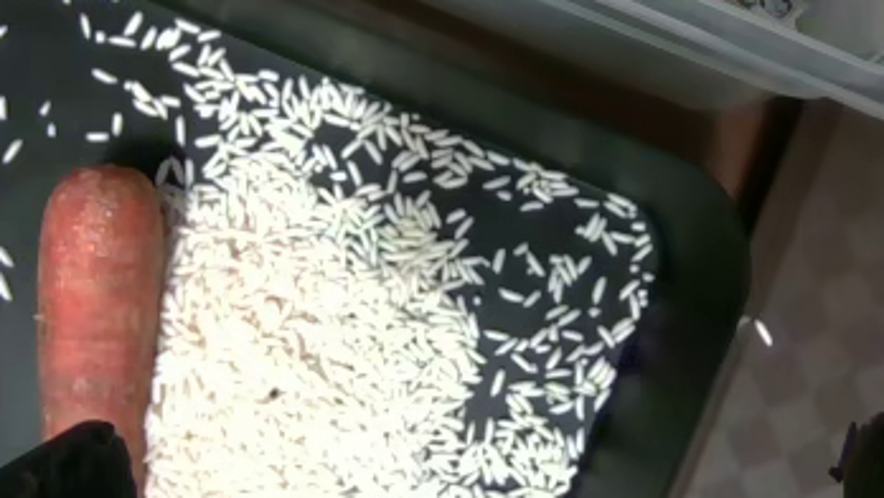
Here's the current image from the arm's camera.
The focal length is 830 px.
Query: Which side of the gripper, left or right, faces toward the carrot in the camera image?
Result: left
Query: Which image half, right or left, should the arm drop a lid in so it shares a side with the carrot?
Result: left
